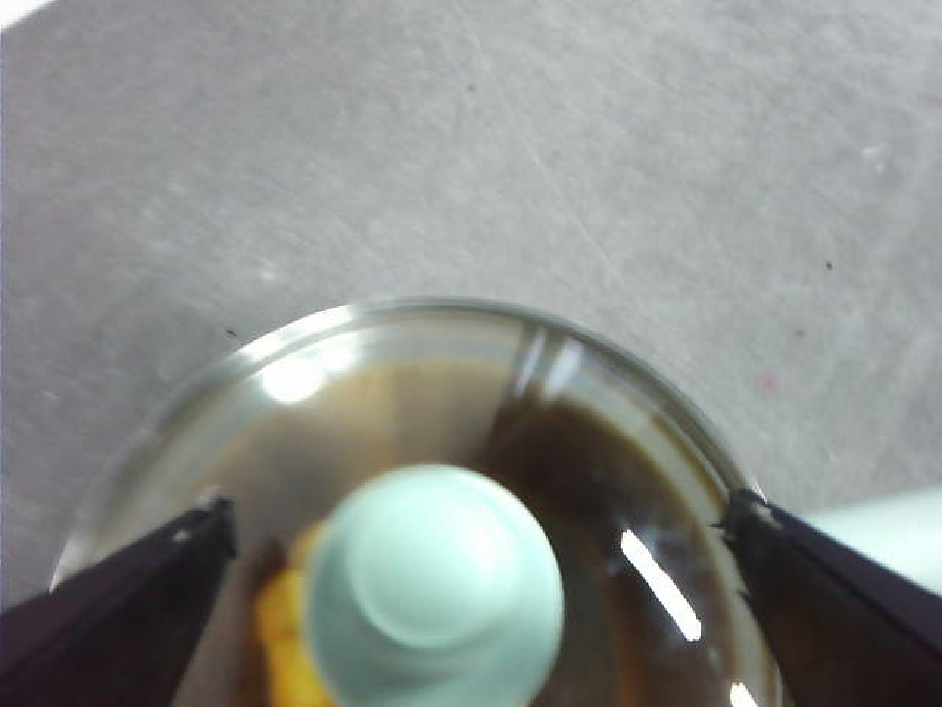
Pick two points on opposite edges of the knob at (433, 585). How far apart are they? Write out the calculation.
True span ≈ 4.9 cm
Edge pixels: (299, 585), (561, 585)
Apparent span = 561 − 299 = 262 px
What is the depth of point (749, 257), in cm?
37.8
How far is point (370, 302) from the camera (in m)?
0.35
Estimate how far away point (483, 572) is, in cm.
10.8
